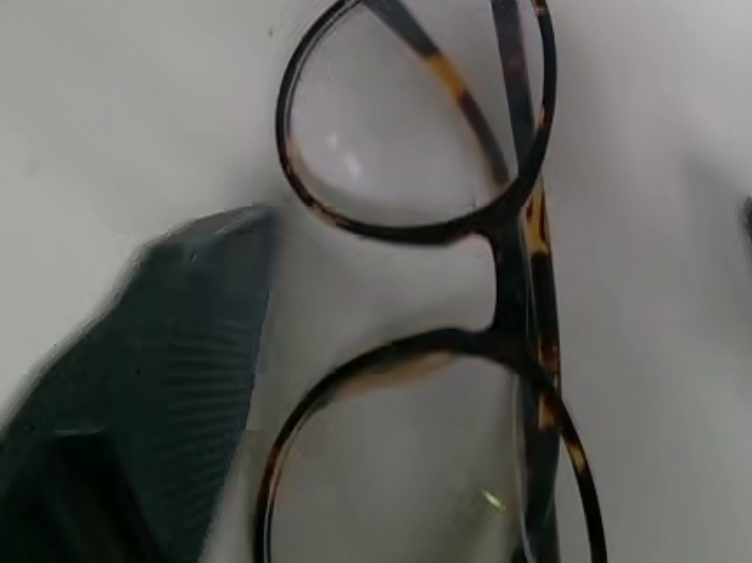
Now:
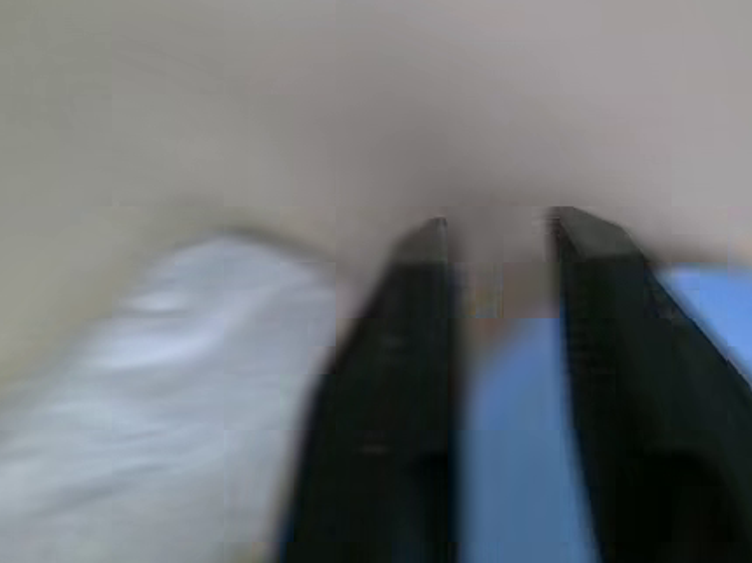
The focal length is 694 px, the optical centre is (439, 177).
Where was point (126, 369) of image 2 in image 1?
out of view
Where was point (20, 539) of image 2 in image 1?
out of view
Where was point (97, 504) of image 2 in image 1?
out of view
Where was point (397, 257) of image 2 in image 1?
on the gripper
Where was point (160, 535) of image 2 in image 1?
out of view
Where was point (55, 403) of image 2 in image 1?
out of view
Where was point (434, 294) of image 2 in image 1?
on the gripper
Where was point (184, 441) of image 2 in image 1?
out of view
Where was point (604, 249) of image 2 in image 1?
on the gripper
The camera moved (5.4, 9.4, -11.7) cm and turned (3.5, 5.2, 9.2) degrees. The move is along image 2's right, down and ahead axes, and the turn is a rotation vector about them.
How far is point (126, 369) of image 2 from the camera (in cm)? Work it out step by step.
Same point in image 1: out of view, so can't triangulate
Depth ≈ 15.8 cm
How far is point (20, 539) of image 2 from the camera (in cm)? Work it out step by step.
Same point in image 1: out of view, so can't triangulate
Depth ≈ 14.0 cm
